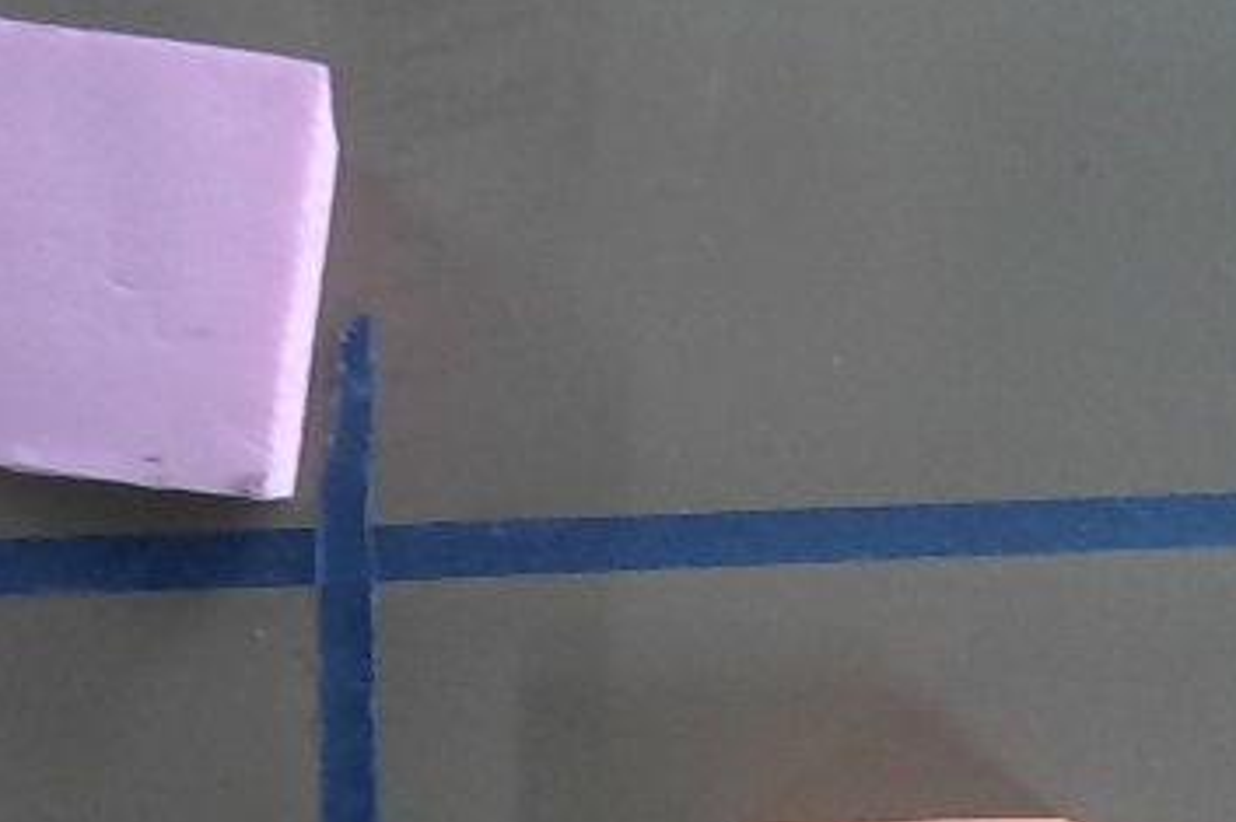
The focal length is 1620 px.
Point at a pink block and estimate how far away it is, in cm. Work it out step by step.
Position in the image: (75, 222)
Edge pixels: (40, 469), (96, 32)
Size in pixels = √((96 − 40)² + (469 − 32)²) = 441 px
Physical size ≈ 5.9 cm
Distance = focal length × physical size / size in pixels = 1620 × 5.9 / 441 = 21.7 cm
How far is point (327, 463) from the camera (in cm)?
27.6
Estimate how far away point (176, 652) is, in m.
0.27
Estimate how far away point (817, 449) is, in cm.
28.6
